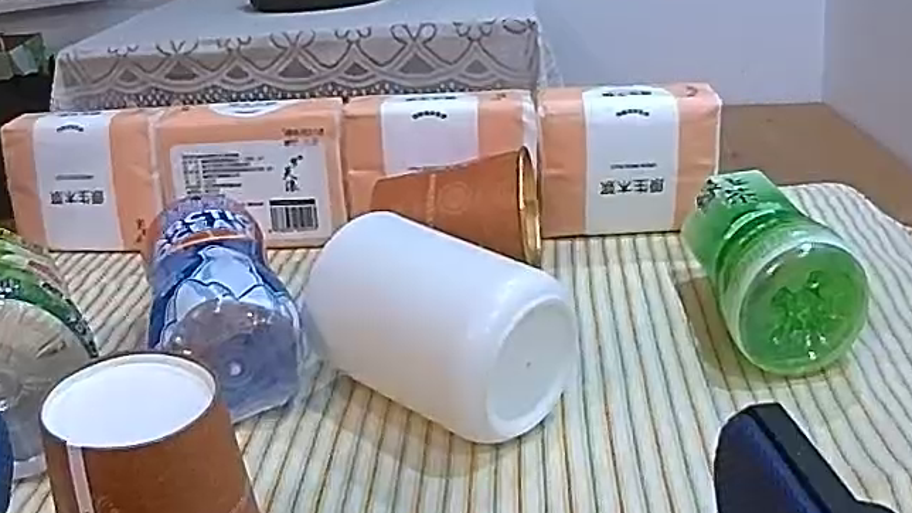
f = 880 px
If you stuck a marker halfway between the green bottle located at (773, 272) and the white jar, which side of the marker would the white jar be on, right or left? Format: JSON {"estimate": "left"}
To narrow the gap between the white jar and the green bottle located at (773, 272) by nudging only the green bottle located at (773, 272), which side of the green bottle located at (773, 272) do you touch, right or left, in the camera's view? Format: JSON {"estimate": "right"}
